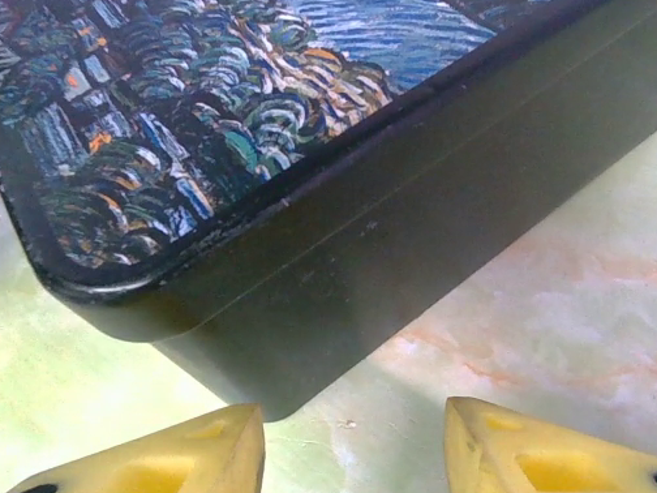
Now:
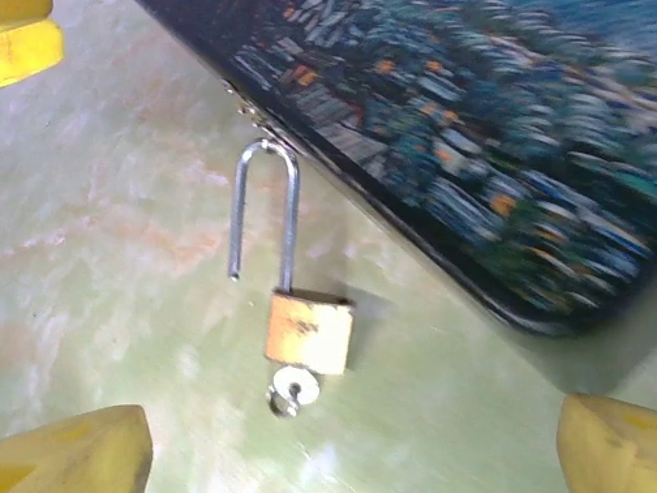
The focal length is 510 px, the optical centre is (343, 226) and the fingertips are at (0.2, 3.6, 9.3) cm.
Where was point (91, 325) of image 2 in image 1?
out of view
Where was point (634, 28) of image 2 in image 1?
out of view
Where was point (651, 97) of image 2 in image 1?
[292, 62]
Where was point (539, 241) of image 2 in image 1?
[113, 188]
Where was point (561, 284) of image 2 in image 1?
[108, 237]
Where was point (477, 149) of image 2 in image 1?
[107, 80]
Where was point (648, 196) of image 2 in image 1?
[243, 158]
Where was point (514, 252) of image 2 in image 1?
[82, 196]
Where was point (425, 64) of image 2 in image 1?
out of view
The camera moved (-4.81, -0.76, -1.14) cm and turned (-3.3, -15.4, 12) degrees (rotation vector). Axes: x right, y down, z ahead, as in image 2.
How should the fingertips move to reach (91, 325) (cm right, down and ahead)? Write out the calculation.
Same point in image 1: out of view, so can't triangulate
Estimated depth ≈ 26.6 cm
Right of the camera ≈ -13.3 cm
Down from the camera ≈ 5.2 cm
Offset = (right, down, depth) - fingertips = (-13.3, 5.2, 26.6) - (0.2, 3.6, 9.3) = (-13.5, 1.6, 17.3) cm
Between the fingers? no
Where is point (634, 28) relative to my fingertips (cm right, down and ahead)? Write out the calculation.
Same point in image 1: out of view, so can't triangulate
Estimated depth ≈ 9.9 cm
Right of the camera = (x - centre x) · depth / focal length = (634 - 343) · 9.9 / 510 = 5.6 cm
Down from the camera = (y - centre y) · depth / focal length = (28 - 226) · 9.9 / 510 = -3.8 cm
Offset = (right, down, depth) - fingertips = (5.6, -3.8, 9.9) - (0.2, 3.6, 9.3) = (5.4, -7.4, 0.6) cm
Between the fingers? no
